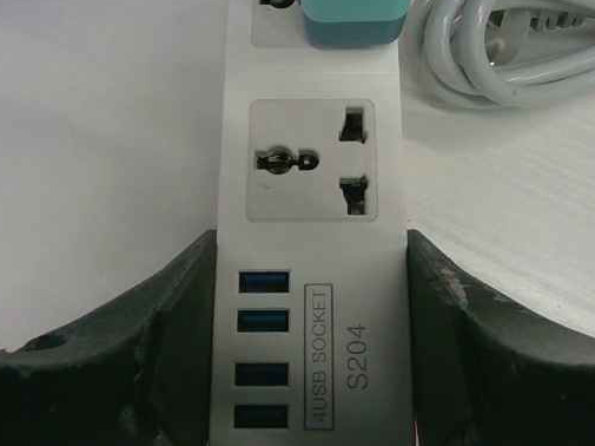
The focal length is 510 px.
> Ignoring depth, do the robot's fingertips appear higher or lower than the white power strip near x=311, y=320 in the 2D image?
higher
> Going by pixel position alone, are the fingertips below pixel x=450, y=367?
no
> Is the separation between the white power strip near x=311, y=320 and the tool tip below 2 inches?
yes
